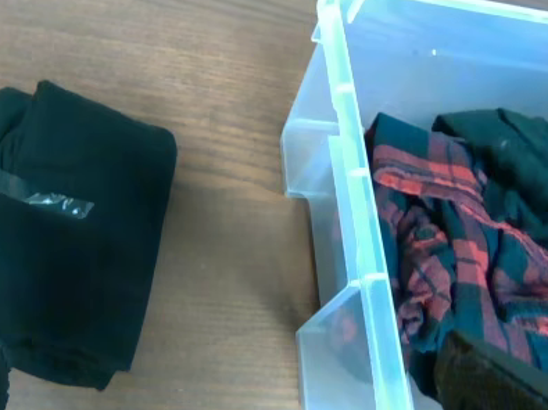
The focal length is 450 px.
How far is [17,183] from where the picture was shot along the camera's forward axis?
24.8 cm

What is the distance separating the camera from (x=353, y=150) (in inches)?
8.71

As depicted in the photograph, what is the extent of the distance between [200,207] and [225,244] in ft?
0.111

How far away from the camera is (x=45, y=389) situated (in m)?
0.252

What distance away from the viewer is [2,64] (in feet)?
1.082

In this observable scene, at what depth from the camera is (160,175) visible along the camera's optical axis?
11.56 inches

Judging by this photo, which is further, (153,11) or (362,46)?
(153,11)

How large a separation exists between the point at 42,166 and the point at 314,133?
7.42 inches

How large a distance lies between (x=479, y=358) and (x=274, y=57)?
1.239 ft

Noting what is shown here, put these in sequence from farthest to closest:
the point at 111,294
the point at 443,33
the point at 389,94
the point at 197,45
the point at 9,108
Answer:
the point at 197,45
the point at 389,94
the point at 443,33
the point at 9,108
the point at 111,294

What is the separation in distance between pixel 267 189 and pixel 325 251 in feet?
0.215

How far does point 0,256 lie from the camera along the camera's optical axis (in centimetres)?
22.7

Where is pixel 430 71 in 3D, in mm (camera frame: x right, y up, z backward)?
(113, 98, -346)

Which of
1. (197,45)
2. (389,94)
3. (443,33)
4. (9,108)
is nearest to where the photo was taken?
(9,108)

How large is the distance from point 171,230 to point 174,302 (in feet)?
0.170

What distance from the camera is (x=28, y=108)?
0.897 feet

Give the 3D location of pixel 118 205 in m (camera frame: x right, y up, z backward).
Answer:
(-0.097, 0.000, -0.270)

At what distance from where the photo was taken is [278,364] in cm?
30.5

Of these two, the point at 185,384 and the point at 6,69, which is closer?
the point at 185,384

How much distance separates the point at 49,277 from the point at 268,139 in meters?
0.210

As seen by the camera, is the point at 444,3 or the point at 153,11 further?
the point at 153,11

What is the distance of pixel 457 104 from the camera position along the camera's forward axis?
0.385 metres

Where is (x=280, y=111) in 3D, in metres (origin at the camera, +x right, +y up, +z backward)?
(0.004, 0.082, -0.395)
